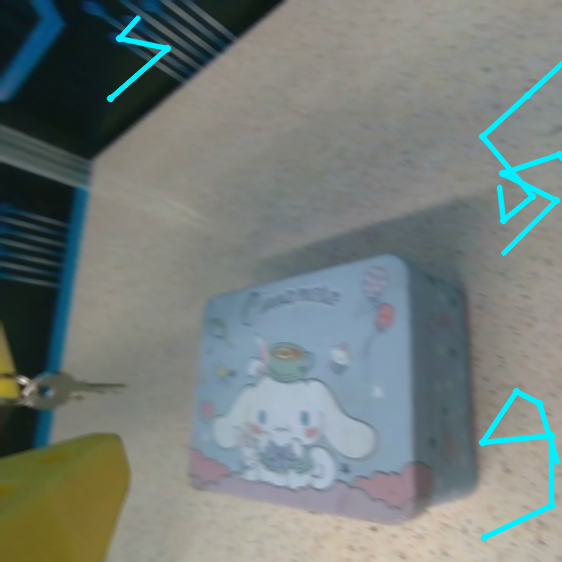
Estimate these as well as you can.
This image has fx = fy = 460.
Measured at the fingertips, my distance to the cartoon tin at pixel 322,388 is 15.4 cm.
